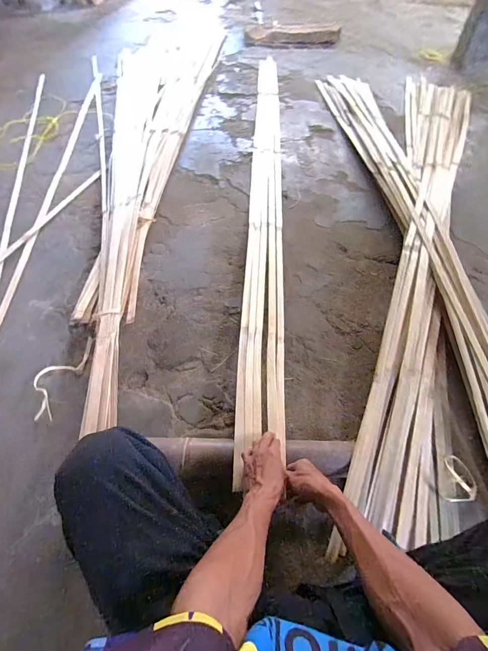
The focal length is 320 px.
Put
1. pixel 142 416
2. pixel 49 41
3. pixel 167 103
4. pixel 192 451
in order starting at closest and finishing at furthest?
1. pixel 192 451
2. pixel 142 416
3. pixel 167 103
4. pixel 49 41

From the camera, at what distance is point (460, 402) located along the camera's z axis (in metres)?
0.709

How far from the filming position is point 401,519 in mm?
592

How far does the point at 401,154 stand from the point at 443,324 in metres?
0.660

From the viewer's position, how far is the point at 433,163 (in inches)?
41.12

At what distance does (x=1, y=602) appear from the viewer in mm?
536

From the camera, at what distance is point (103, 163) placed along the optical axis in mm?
1100

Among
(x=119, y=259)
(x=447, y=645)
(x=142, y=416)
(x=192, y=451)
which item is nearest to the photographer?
(x=447, y=645)

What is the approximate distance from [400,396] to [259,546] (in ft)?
1.496

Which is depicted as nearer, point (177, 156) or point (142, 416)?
point (142, 416)

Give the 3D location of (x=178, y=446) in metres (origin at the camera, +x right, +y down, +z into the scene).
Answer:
(-0.126, 0.231, 0.606)

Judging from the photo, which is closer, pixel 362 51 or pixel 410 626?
pixel 410 626

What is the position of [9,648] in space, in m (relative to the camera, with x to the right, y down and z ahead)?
(-0.378, 0.520, 0.511)

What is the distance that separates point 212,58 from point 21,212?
3.942 feet

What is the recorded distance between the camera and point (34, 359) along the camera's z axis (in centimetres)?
74.8

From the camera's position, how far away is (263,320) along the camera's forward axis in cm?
79.0

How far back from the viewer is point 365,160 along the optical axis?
1.104 m

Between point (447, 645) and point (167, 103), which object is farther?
point (167, 103)

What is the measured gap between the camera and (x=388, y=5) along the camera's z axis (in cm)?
187.8

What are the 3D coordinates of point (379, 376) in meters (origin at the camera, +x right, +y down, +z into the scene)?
(0.293, 0.109, 0.684)

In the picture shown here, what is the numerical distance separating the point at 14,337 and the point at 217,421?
537 mm

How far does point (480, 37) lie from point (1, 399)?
2.160 metres

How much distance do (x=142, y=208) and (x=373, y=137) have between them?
85.7 centimetres
